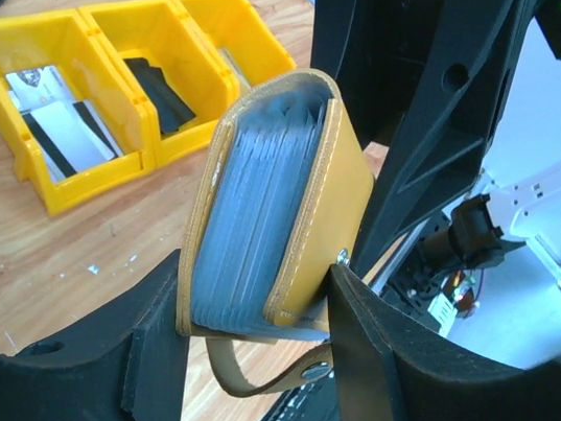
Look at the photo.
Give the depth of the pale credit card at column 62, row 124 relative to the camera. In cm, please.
Looks like 46.5 centimetres.
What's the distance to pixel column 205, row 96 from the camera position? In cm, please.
That's 54.9 centimetres.
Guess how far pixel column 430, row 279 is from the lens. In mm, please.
Approximately 670 millimetres.
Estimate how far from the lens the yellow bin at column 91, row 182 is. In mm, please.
It's about 428 millimetres away.
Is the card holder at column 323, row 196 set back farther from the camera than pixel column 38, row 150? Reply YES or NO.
NO
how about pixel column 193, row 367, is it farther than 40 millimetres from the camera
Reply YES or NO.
YES
